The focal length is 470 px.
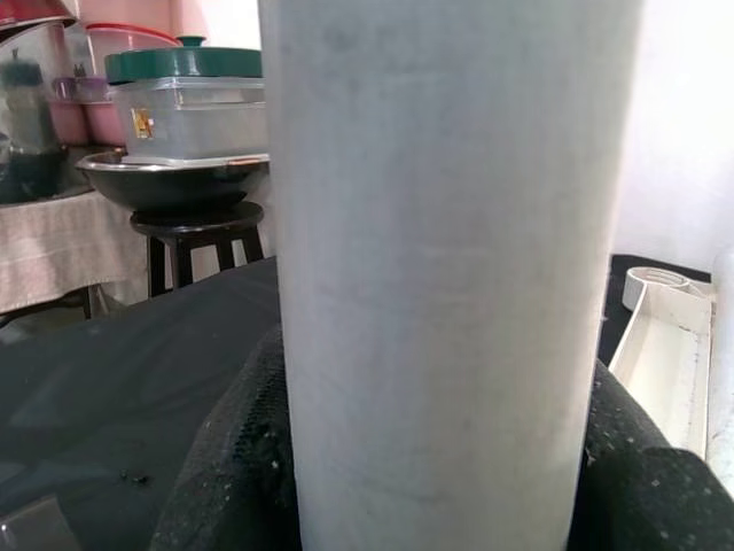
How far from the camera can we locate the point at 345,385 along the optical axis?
5.5 cm

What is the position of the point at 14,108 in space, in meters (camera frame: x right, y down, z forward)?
(-0.645, -0.299, 0.846)

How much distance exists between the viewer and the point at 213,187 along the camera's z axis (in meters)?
0.762

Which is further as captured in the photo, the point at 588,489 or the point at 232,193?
the point at 232,193

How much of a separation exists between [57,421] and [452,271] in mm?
355

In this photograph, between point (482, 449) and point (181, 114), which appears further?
point (181, 114)

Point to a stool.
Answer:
[189, 235]

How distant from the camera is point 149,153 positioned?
777 mm

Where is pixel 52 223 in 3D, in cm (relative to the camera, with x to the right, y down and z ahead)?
(-58.0, -9.0, 85.0)

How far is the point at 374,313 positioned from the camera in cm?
5.4

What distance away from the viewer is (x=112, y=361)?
1.252 feet

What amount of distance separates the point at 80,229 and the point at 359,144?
1001 mm

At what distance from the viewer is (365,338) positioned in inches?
2.16

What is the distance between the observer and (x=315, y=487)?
0.057 m

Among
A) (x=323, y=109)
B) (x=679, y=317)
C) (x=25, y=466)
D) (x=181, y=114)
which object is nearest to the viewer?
(x=323, y=109)

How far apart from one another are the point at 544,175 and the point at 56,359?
43.7 cm

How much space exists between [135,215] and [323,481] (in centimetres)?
84.7

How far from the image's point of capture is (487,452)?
0.055 metres
